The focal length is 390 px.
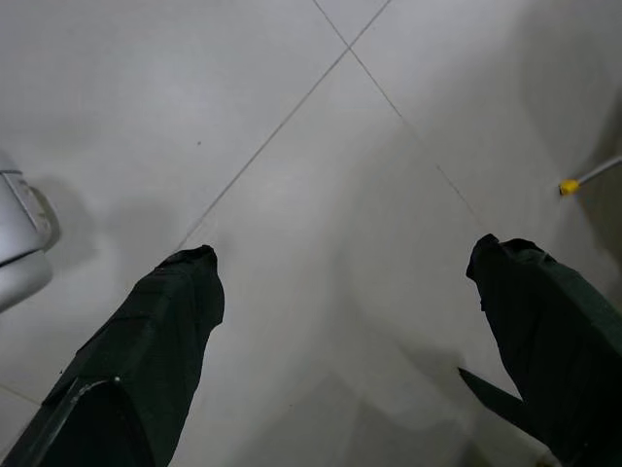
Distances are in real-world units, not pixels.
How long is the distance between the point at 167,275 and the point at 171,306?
0.037 feet

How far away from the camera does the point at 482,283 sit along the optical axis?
0.100m

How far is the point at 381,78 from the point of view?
1.960 ft

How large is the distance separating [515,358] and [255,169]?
1.467 ft

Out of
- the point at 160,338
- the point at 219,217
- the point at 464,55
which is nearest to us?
the point at 160,338

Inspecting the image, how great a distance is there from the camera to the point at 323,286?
558 mm

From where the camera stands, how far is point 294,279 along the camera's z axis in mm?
535

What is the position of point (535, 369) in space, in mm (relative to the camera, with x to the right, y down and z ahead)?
(45, 28, 77)

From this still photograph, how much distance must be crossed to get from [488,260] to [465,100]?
2.394 ft

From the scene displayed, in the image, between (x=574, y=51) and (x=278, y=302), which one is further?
(x=574, y=51)

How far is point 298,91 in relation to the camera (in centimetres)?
52.8

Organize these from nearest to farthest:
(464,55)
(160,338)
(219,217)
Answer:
1. (160,338)
2. (219,217)
3. (464,55)

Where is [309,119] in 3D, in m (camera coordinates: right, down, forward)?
(-0.002, -0.147, 0.538)

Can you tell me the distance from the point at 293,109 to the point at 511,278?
478 mm

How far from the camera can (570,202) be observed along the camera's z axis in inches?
36.99

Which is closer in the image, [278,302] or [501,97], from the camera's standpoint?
[278,302]

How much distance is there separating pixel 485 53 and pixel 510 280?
31.91 inches

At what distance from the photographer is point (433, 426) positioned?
77.9 cm

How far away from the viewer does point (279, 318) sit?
0.522 m

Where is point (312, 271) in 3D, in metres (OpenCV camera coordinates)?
(0.002, 0.062, 0.550)

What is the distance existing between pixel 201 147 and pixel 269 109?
0.105 metres

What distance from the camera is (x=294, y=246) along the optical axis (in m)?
0.534
